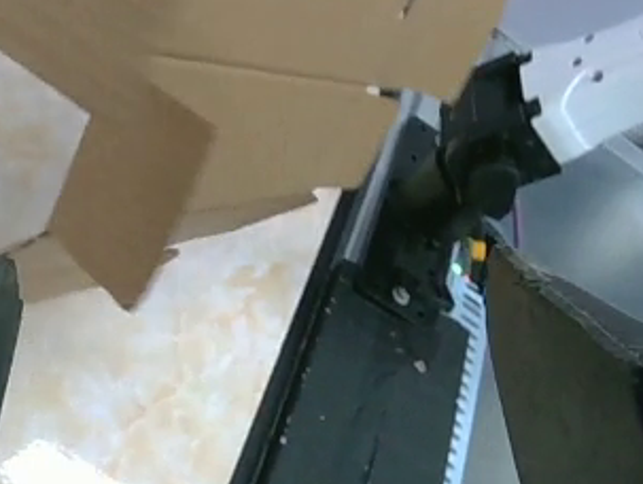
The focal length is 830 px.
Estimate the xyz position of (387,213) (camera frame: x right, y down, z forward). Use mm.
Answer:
(49, -23, 642)

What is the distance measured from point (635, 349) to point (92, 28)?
144 mm

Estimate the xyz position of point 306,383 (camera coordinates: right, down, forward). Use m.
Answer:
(-0.011, 0.089, 0.540)

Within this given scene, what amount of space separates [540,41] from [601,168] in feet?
0.489

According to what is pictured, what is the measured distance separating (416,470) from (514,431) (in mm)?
429

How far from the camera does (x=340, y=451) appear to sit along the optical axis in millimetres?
529

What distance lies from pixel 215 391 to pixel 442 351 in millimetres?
186

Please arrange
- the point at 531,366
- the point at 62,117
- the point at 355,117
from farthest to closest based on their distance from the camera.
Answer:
the point at 62,117
the point at 355,117
the point at 531,366

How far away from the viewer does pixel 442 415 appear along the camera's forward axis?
1.918 feet

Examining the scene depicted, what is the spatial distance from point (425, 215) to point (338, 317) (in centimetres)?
10.9

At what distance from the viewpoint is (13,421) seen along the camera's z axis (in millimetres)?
428

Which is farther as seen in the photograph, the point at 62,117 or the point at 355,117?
the point at 62,117

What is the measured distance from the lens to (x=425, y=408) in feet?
1.899

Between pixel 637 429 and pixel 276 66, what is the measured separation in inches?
6.37

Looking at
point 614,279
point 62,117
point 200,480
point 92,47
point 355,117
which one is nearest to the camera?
point 92,47

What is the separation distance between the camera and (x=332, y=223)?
2.049 ft

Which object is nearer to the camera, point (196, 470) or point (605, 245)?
point (196, 470)

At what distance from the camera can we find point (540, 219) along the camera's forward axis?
0.759 m

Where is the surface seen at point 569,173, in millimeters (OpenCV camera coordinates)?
(237, -68, 820)

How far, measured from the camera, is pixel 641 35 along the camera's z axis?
517 mm

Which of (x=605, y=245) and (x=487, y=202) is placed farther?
(x=605, y=245)

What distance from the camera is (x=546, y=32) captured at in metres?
0.873

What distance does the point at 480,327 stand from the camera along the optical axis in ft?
2.135
